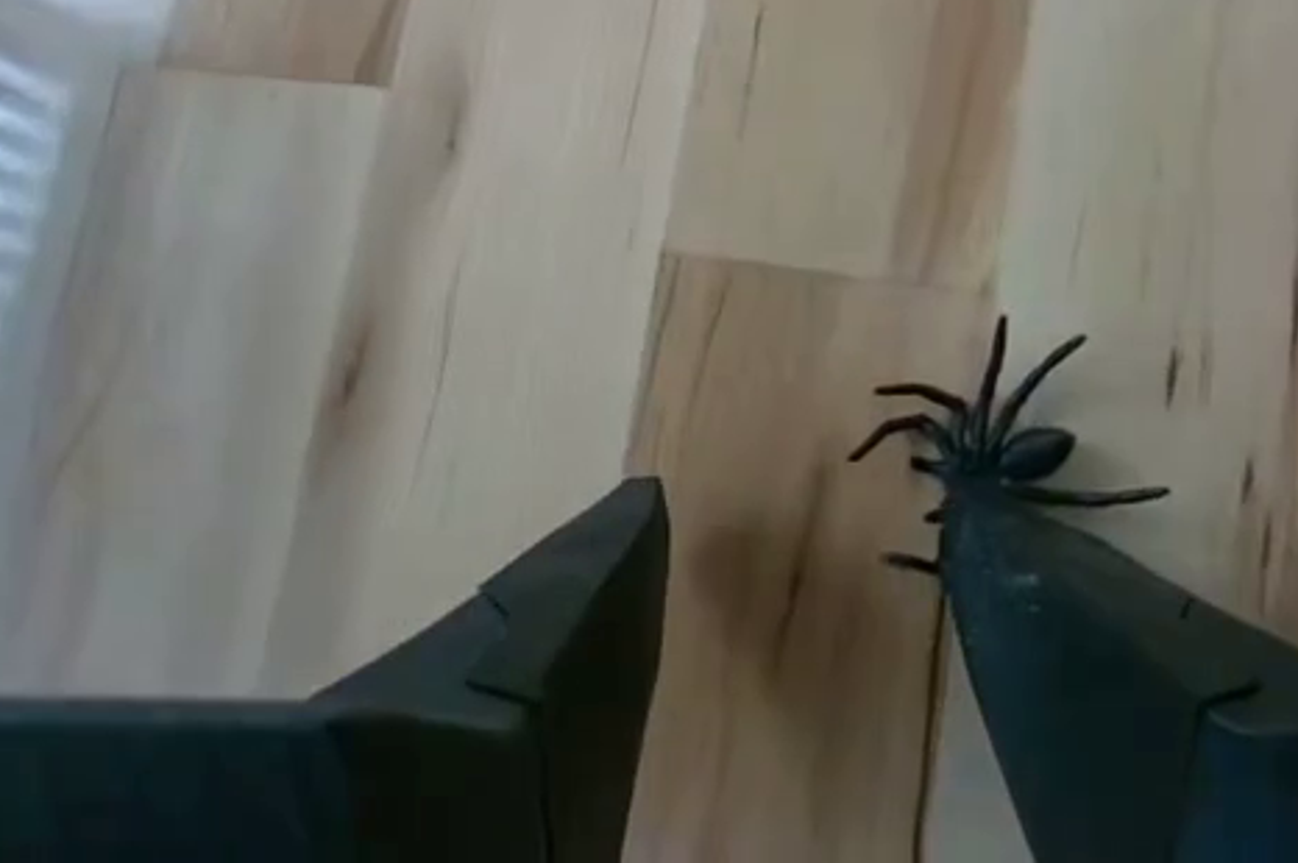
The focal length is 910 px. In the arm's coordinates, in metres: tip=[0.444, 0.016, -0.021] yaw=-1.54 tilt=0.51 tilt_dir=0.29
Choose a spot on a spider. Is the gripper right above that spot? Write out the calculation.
Spider: at (990, 452)
Spot straight below the gripper: (821, 526)
Offset right in the picture ≈ 0.018 m
Offset up in the picture ≈ 0.007 m
Picture right, in the arm's axes = (cos(yaw), sin(yaw)) = (cos(-1.54), sin(-1.54)) = (0.031, -1.000)
Picture up, in the arm's axes = (-sin(yaw), cos(yaw)) = (1.000, 0.031)
Move = offset right × picture right + offset up × picture up = 0.018 × (0.031, -1.000) + 0.007 × (1.000, 0.031) = (0.008, -0.018) m
Goal = tip + move = (0.444, 0.016) + (0.008, -0.018) = (0.452, -0.002) m
Distance to move = √(0.008² + (-0.018)²) = 0.01970 m
Lined up (within 0.02 m)? 0.01970 < 0.02, so yes
